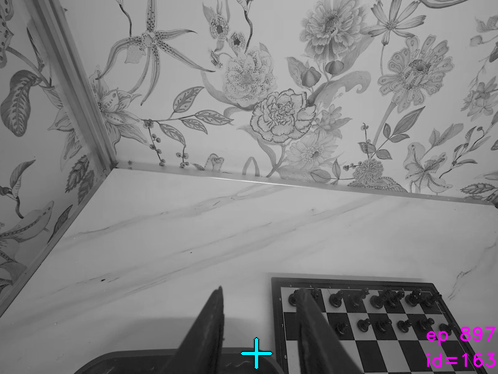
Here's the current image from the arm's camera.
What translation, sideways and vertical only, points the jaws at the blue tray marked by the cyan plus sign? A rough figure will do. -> left 3 mm, then down 196 mm
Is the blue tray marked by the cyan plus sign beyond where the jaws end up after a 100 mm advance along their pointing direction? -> no
